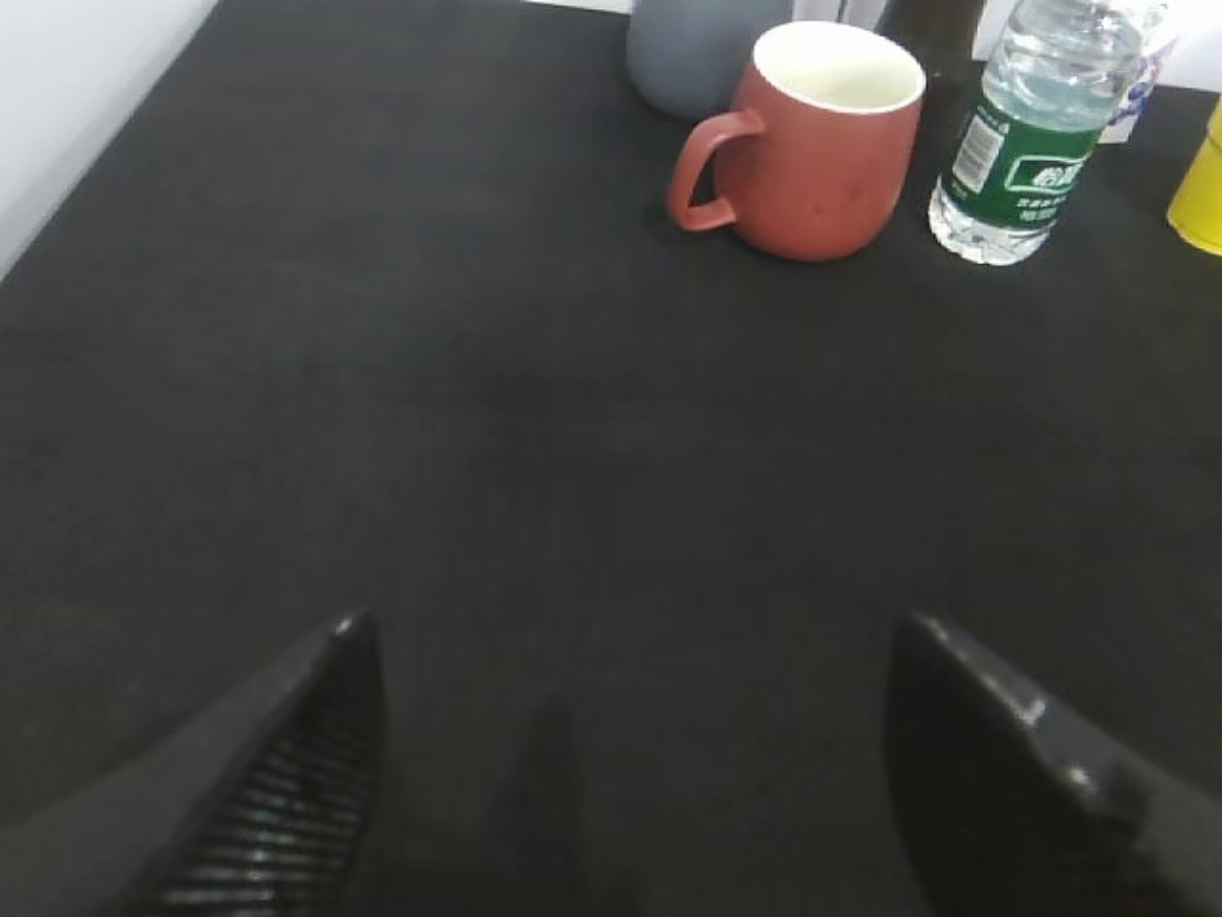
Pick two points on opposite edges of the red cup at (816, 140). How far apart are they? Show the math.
Real span ≈ 9.1 cm
Opposite edges: (721, 114), (907, 166)
Span in pixels = √((907 - 721)² + (166 - 114)²) = 193 px
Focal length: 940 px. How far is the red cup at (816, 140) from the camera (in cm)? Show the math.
Distance = focal length × real span / span in pixels = 940 × 9.1 / 193 = 44.3 cm
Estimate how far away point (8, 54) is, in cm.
47.5
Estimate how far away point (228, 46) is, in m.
0.539
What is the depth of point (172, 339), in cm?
38.1
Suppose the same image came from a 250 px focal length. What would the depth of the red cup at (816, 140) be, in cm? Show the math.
Distance = focal length × real span / span in pixels = 250 × 9.1 / 193 = 11.8 cm
